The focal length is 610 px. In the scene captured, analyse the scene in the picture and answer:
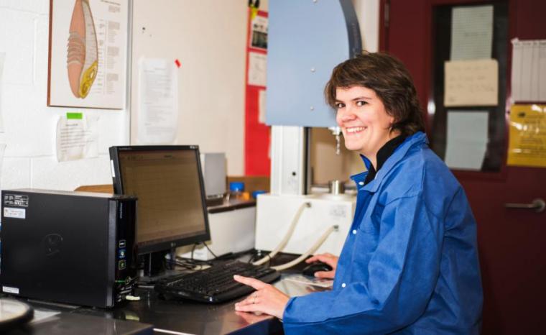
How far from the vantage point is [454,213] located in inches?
61.7

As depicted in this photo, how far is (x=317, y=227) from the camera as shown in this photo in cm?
229

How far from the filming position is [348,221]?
224cm

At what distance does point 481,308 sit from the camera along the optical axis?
5.48 feet

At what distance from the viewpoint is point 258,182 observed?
9.53 ft

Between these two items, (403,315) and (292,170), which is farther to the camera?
(292,170)

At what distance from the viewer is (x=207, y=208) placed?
2.29 meters

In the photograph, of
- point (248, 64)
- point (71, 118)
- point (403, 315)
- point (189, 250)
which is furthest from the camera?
point (248, 64)

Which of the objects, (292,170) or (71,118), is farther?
(292,170)

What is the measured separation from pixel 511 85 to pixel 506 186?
19.8 inches

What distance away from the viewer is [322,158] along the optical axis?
3.48 m

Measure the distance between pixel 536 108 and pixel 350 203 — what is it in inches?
53.5

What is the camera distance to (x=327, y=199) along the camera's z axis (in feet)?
7.64

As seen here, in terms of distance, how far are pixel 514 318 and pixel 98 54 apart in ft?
7.61

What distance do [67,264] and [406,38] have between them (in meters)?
2.35

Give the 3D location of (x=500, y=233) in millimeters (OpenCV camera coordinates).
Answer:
(1136, 328, 3068)

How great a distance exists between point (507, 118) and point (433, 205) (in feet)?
6.01

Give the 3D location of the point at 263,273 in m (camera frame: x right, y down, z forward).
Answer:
(-0.03, 0.34, 1.95)

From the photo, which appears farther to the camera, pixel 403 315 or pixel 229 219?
pixel 229 219

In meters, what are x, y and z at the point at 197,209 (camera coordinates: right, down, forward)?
(-0.26, 0.14, 2.10)

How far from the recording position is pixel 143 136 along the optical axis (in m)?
2.25

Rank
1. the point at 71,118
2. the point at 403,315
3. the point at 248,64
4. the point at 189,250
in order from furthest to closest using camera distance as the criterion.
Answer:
the point at 248,64 > the point at 189,250 > the point at 71,118 > the point at 403,315

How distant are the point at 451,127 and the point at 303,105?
1.25 meters
